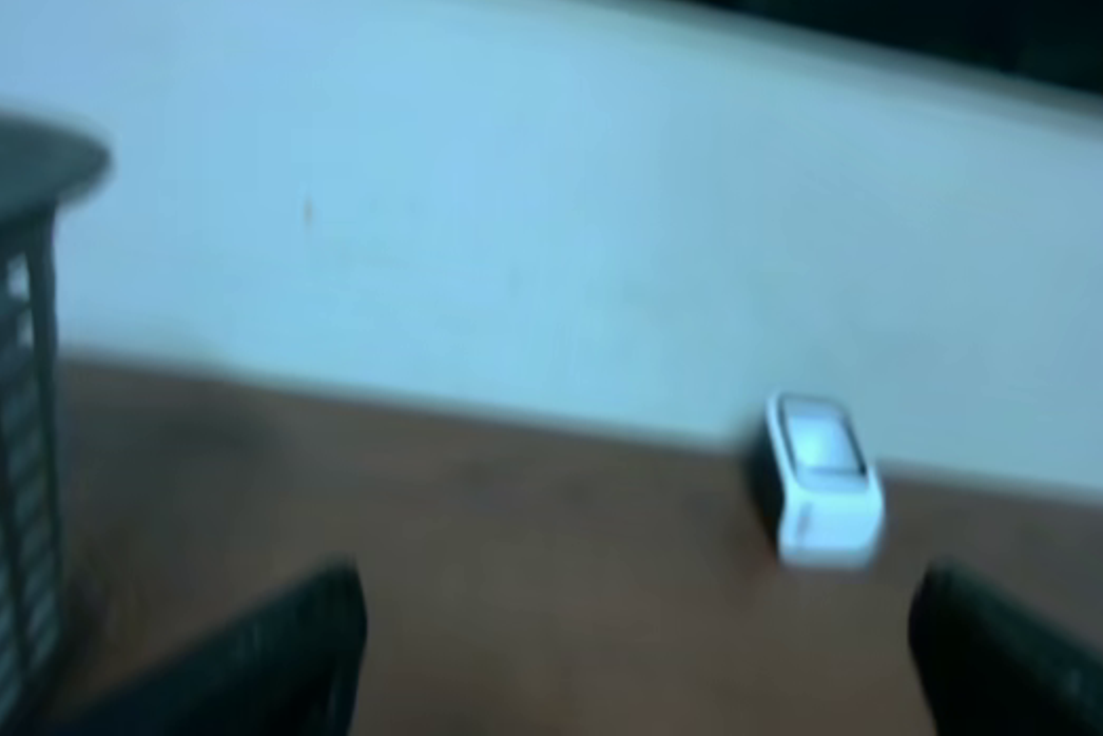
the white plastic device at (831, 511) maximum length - 0.145 m
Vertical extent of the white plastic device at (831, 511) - 0.085 m
